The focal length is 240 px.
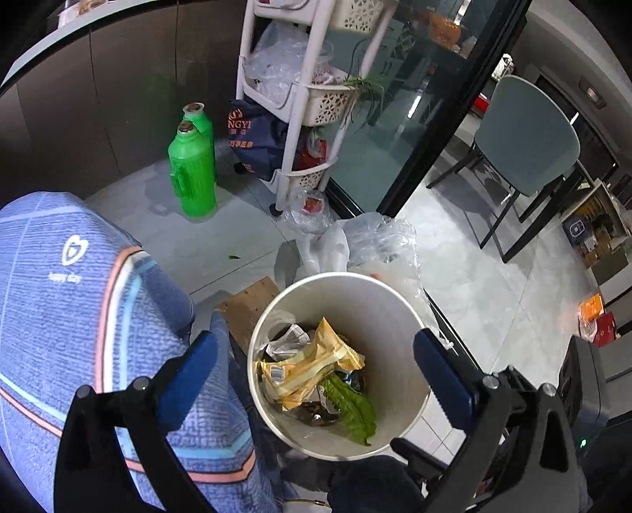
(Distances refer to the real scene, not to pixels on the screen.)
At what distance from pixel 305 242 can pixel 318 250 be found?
0.071 meters

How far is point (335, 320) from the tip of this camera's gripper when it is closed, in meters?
0.239

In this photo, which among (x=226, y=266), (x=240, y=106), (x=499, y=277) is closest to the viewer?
(x=240, y=106)

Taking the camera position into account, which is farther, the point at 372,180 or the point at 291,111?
the point at 372,180

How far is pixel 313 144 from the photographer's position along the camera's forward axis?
75.4 cm

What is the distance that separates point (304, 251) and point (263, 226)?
0.710 feet

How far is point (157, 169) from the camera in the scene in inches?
32.94

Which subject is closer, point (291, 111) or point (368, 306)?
point (368, 306)

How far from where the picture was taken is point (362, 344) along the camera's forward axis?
0.367 metres

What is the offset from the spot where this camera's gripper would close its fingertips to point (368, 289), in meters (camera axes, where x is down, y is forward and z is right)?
(-0.004, 0.143, 0.060)

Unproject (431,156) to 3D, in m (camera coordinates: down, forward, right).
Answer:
(-0.285, 0.557, 0.309)

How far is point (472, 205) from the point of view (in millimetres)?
1288

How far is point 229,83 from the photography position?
29.12 inches

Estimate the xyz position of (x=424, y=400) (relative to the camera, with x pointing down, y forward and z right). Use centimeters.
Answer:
(14.4, 20.7, 11.4)

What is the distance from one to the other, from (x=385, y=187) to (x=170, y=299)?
0.684m

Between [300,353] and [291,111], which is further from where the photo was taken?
[291,111]

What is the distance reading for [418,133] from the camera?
53.1cm

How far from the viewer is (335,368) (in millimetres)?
319

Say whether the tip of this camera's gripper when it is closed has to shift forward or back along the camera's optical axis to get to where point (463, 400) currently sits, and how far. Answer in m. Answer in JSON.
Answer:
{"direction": "back", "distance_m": 0.068}

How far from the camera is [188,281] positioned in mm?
680

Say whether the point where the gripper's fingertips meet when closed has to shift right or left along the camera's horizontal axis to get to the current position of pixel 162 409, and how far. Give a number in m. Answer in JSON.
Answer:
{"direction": "left", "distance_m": 0.051}

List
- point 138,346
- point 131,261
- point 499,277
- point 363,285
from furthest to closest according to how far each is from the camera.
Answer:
point 499,277, point 363,285, point 131,261, point 138,346

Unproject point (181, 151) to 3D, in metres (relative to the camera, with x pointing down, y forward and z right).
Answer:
(-0.302, 0.539, -0.366)

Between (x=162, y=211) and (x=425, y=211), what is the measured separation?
3.860 ft

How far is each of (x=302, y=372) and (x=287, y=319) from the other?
0.235ft

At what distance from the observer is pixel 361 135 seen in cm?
69.4

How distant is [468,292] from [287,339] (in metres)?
0.932
